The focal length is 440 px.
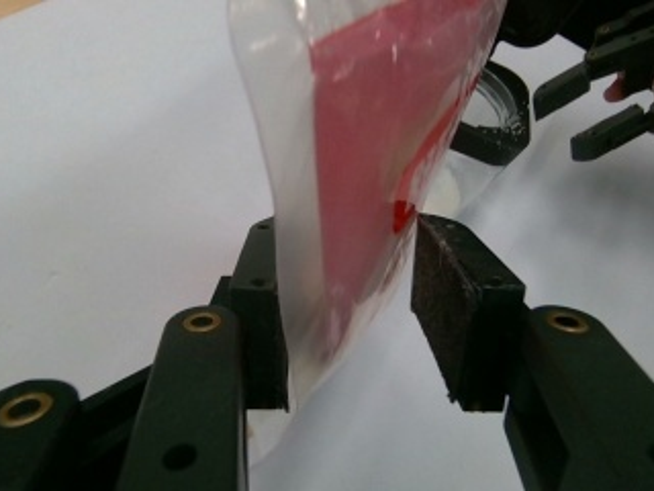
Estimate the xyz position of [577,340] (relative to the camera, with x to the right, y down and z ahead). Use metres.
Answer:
(0.038, 0.015, 0.069)

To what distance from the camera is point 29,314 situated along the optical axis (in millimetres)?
199

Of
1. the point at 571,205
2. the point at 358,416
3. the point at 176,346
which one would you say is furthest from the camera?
the point at 571,205

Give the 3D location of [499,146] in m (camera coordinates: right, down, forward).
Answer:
(0.088, -0.051, 0.230)

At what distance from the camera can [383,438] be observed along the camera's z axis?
219 mm

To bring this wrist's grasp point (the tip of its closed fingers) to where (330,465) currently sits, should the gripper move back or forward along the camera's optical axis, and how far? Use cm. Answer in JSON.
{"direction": "forward", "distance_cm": 9.2}

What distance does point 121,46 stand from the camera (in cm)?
29.8

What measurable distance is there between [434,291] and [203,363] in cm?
5.3

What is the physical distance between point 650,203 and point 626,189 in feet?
0.08

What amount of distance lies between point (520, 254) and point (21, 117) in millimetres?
327

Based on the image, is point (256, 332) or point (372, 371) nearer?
point (256, 332)

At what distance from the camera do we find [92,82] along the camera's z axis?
27.6cm

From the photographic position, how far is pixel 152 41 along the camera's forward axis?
12.13 inches

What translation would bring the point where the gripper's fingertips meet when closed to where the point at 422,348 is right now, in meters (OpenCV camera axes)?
(0.047, 0.052, 0.138)

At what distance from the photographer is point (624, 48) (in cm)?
28.3

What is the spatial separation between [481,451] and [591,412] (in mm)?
200

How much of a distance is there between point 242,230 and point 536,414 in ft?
0.68

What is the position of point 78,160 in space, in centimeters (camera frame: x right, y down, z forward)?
(-14.2, -4.8, 24.5)

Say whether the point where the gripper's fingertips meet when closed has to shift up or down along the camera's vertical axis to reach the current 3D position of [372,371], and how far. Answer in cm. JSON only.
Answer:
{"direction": "down", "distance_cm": 6.0}

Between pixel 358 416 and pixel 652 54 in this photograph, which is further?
pixel 652 54

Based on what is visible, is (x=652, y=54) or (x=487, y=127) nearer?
(x=487, y=127)

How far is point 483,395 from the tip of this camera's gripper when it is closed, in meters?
0.04

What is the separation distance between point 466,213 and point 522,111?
8.3 cm

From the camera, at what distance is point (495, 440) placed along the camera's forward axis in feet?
0.77

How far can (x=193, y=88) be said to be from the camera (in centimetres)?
29.7

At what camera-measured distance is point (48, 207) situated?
0.23 m

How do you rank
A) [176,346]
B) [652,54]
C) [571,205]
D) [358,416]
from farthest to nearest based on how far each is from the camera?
[571,205] → [652,54] → [358,416] → [176,346]
